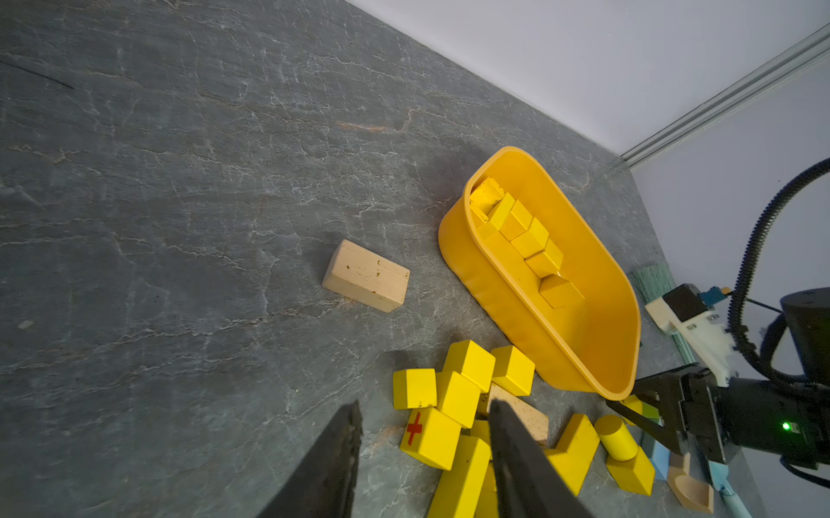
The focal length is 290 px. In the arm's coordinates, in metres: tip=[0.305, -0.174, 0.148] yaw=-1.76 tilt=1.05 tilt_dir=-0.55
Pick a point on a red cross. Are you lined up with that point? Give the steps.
Red cross: at (413, 428)
Spot straight below the gripper: (316, 419)
Offset right in the picture: about 0.067 m
Offset up in the picture: about -0.005 m
Picture right, in the arm's axes = (cos(yaw), sin(yaw)) = (cos(-1.76), sin(-1.76)) = (-0.188, -0.982)
Picture up, in the arm's axes = (-sin(yaw), cos(yaw)) = (0.982, -0.188)
Move = offset right * picture right + offset up * picture up = 0.067 * (-0.188, -0.982) + (-0.005) * (0.982, -0.188) = (-0.018, -0.065) m
New position = tip + move = (0.305, -0.174) + (-0.018, -0.065) = (0.287, -0.239) m
Length of the move = sqrt((-0.018)^2 + (-0.065)^2) = 0.067 m
Lined up (within 0.02 m)? 0.067 >= 0.02, so no
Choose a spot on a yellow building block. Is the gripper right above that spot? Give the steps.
Yellow building block: at (454, 500)
Spot straight below the gripper: (316, 419)
Offset right in the picture: about 0.093 m
Offset up in the picture: about -0.046 m
Picture right, in the arm's axes = (cos(yaw), sin(yaw)) = (cos(-1.76), sin(-1.76)) = (-0.188, -0.982)
Picture up, in the arm's axes = (-sin(yaw), cos(yaw)) = (0.982, -0.188)
Move = offset right * picture right + offset up * picture up = 0.093 * (-0.188, -0.982) + (-0.046) * (0.982, -0.188) = (-0.063, -0.083) m
New position = tip + move = (0.305, -0.174) + (-0.063, -0.083) = (0.242, -0.257) m
Length of the move = sqrt((-0.063)^2 + (-0.083)^2) = 0.104 m
Lined up (within 0.02 m)? 0.104 >= 0.02, so no
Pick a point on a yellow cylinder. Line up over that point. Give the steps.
Yellow cylinder: at (615, 436)
Spot straight below the gripper: (316, 419)
Offset right in the picture: about 0.301 m
Offset up in the picture: about -0.017 m
Picture right, in the arm's axes = (cos(yaw), sin(yaw)) = (cos(-1.76), sin(-1.76)) = (-0.188, -0.982)
Picture up, in the arm's axes = (-sin(yaw), cos(yaw)) = (0.982, -0.188)
Move = offset right * picture right + offset up * picture up = 0.301 * (-0.188, -0.982) + (-0.017) * (0.982, -0.188) = (-0.073, -0.292) m
New position = tip + move = (0.305, -0.174) + (-0.073, -0.292) = (0.232, -0.466) m
Length of the move = sqrt((-0.073)^2 + (-0.292)^2) = 0.301 m
Lined up to begin with (within 0.02 m)? 0.301 >= 0.02, so no
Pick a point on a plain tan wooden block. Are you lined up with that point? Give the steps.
Plain tan wooden block: at (361, 276)
Spot straight below the gripper: (316, 419)
Offset right in the picture: about 0.012 m
Offset up in the picture: about 0.089 m
Picture right, in the arm's axes = (cos(yaw), sin(yaw)) = (cos(-1.76), sin(-1.76)) = (-0.188, -0.982)
Picture up, in the arm's axes = (-sin(yaw), cos(yaw)) = (0.982, -0.188)
Move = offset right * picture right + offset up * picture up = 0.012 * (-0.188, -0.982) + 0.089 * (0.982, -0.188) = (0.085, -0.029) m
New position = tip + move = (0.305, -0.174) + (0.085, -0.029) = (0.390, -0.203) m
Length of the move = sqrt(0.085^2 + (-0.029)^2) = 0.090 m
Lined up (within 0.02 m)? 0.090 >= 0.02, so no
